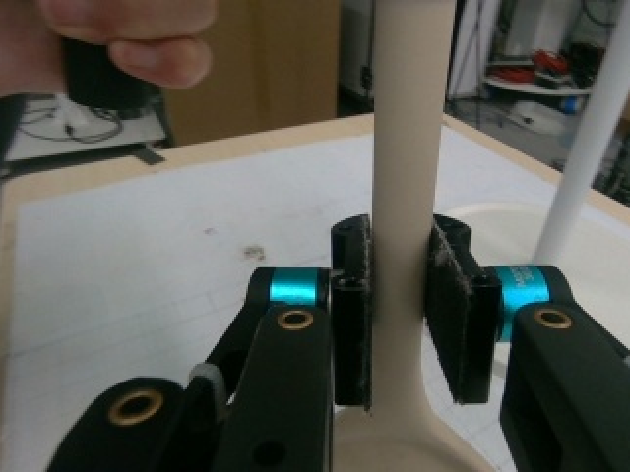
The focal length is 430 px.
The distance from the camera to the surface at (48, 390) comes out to 10.3 inches.
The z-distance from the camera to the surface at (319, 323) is 2.6 inches.
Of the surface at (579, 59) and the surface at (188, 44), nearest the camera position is the surface at (188, 44).
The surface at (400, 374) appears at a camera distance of 4.3 inches.
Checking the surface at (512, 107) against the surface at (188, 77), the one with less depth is the surface at (188, 77).
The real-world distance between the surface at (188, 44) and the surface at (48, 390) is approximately 9.0 inches.
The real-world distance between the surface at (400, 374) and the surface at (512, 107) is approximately 111.6 inches.
